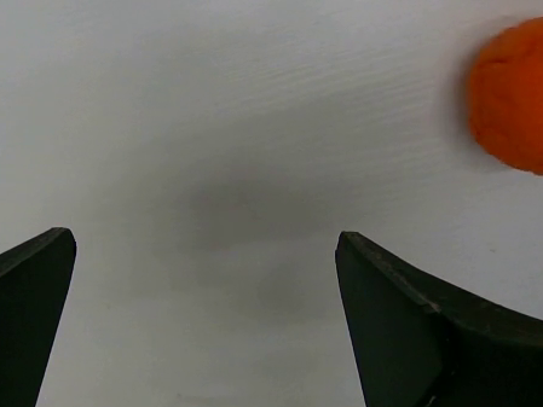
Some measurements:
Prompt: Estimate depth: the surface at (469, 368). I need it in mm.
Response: 75 millimeters

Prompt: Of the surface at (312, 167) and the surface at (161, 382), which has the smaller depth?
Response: The surface at (312, 167)

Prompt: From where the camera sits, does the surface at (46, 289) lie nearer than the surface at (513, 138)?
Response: Yep

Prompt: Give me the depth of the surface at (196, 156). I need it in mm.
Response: 257 millimeters

